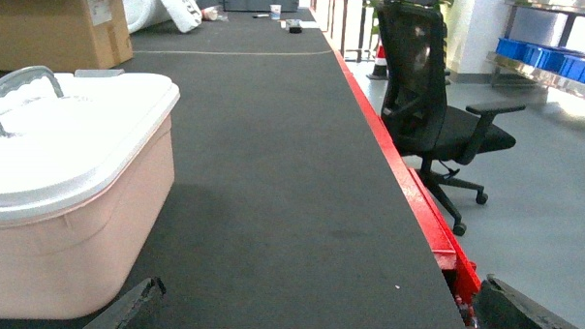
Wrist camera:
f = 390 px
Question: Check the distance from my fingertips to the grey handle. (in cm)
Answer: 41.2 centimetres

